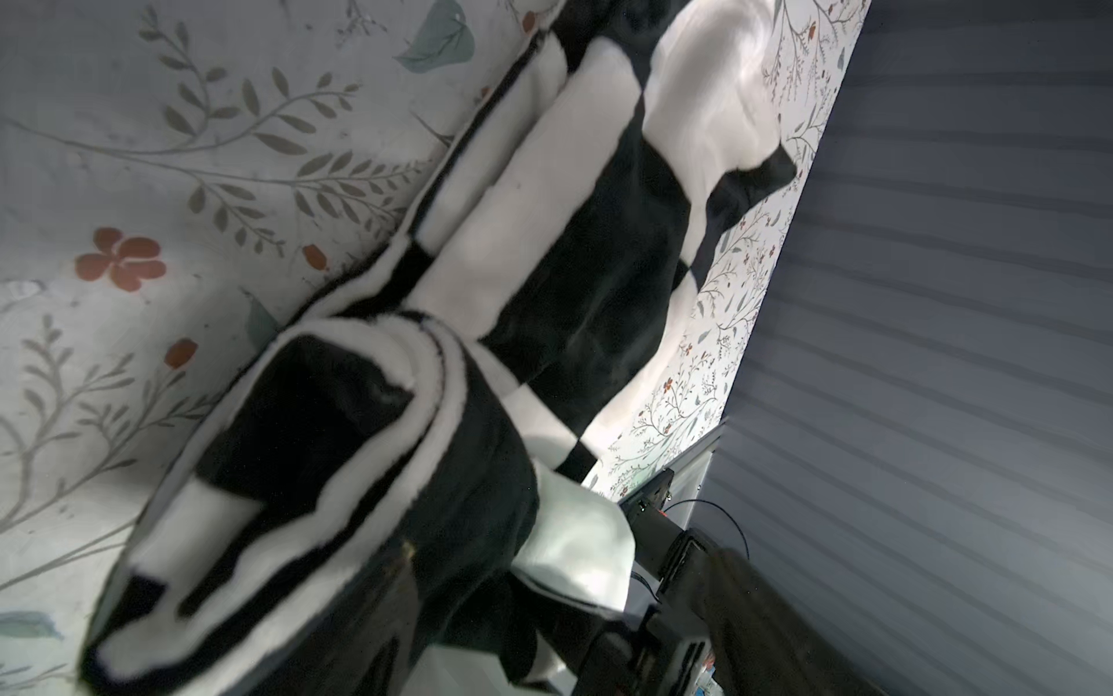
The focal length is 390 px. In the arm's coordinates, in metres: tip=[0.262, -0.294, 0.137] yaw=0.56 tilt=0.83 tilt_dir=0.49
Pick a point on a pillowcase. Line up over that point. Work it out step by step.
Pillowcase: pixel (578, 259)
Going straight down, the gripper lands at: (348, 371)
Gap right in the picture ≈ 0.103 m
Gap up in the picture ≈ 0.030 m
Picture right, in the arm's axes = (cos(yaw), sin(yaw)) = (cos(0.56), sin(0.56)) = (0.847, 0.531)
Picture up, in the arm's axes = (-sin(yaw), cos(yaw)) = (-0.531, 0.847)
Move = gap right × picture right + gap up × picture up = 0.103 × (0.847, 0.531) + 0.030 × (-0.531, 0.847) = (0.071, 0.080) m
Target = tip + move = (0.262, -0.294) + (0.071, 0.080) = (0.333, -0.214) m
Length of the move = √(0.071² + 0.080²) = 0.107 m
Lined up already (within 0.02 m)? 0.107 ≥ 0.02, so no
